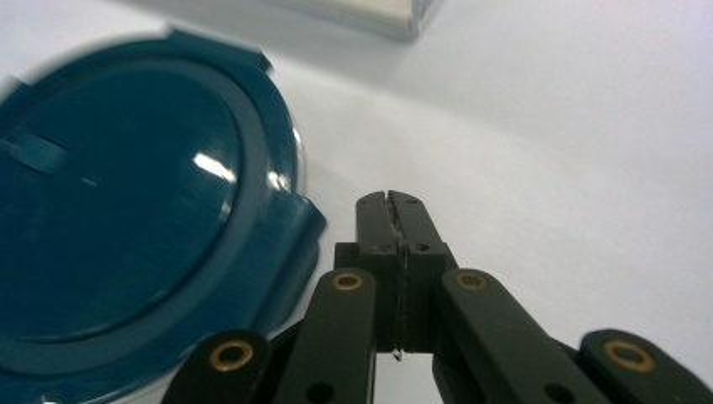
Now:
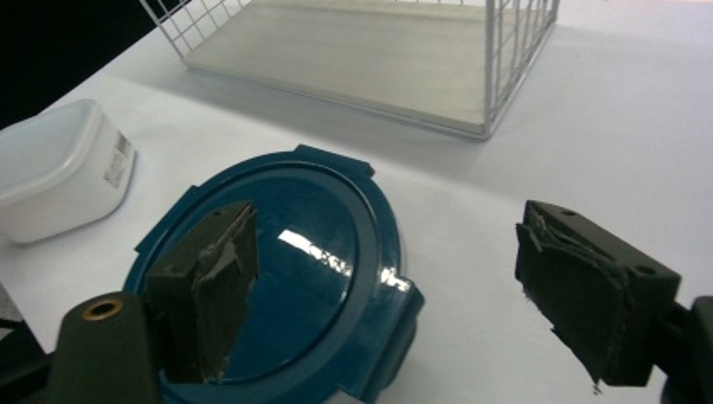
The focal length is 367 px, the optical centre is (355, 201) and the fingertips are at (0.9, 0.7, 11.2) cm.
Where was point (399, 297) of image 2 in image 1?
[292, 220]
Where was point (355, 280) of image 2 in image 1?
[238, 199]
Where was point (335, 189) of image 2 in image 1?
[217, 86]
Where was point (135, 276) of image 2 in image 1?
out of view
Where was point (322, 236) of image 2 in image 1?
[196, 143]
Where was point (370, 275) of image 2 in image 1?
[257, 192]
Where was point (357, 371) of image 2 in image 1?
[234, 313]
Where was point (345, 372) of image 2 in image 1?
[217, 319]
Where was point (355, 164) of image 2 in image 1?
[245, 55]
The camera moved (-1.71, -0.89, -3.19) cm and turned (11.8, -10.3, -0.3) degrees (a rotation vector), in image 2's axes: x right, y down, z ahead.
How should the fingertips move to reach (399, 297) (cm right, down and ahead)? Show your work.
In image 1: (292, 220)
Lens distortion: small
Corrected for the turn = (292, 220) rotated by (-11.8, 10.3, 0.3) degrees = (358, 297)
Parallax in x = 358 - 399 = -41 px
Pixels from centre = 358 - 355 = 3 px
Depth = (focal length * move right - pixels from centre * move ahead) / parallax = (367 * (-1.71) - 3 * (-3.19)) / (-41) = (-627.57 - (-9.57)) / (-41) = -618 / (-41) = 15.1 cm
Right of the camera = (x - centre x) * depth / focal length = (399 - 355) * 15.1 / 367 = 1.8 cm
Down from the camera = (y - centre y) * depth / focal length = (297 - 201) * 15.1 / 367 = 3.9 cm
From the fingertips = (right, down, depth) - fingertips = (1.8, 3.9, 15.1) - (0.9, 0.7, 11.2) = (0.9, 3.2, 3.9) cm
Would closing now pinch that exact spot? no
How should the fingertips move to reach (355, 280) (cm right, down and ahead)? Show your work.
In image 1: (238, 199)
Lens distortion: small
Corrected for the turn = (238, 199) rotated by (-11.8, 10.3, 0.3) degrees = (306, 274)
Parallax in x = 306 - 355 = -49 px
Pixels from centre = 306 - 355 = -49 px
Depth = (focal length * move right - pixels from centre * move ahead) / parallax = (367 * (-1.71) - (-49) * (-3.19)) / (-49) = (-627.57 - 156.31) / (-49) = -783.88 / (-49) = 16.0 cm
Right of the camera = (x - centre x) * depth / focal length = (355 - 355) * 16.0 / 367 = 0.0 cm
Down from the camera = (y - centre y) * depth / focal length = (280 - 201) * 16.0 / 367 = 3.4 cm
From the fingertips = (right, down, depth) - fingertips = (0.0, 3.4, 16.0) - (0.9, 0.7, 11.2) = (-0.9, 2.7, 4.8) cm
Would closing now pinch that exact spot? no
